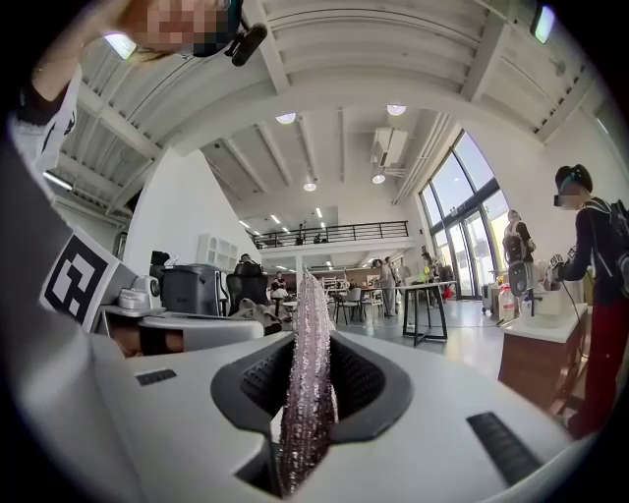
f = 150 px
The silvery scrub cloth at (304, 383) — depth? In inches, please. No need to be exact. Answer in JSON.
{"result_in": 3}
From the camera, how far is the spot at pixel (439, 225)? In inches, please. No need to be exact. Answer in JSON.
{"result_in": 169}
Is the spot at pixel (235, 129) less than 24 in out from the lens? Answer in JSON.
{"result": false}
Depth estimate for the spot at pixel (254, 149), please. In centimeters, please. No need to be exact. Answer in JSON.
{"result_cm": 461}
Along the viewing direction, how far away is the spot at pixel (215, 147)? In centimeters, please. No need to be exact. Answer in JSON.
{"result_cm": 401}
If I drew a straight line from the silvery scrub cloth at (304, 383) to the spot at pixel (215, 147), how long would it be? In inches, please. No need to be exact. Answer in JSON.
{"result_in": 262}
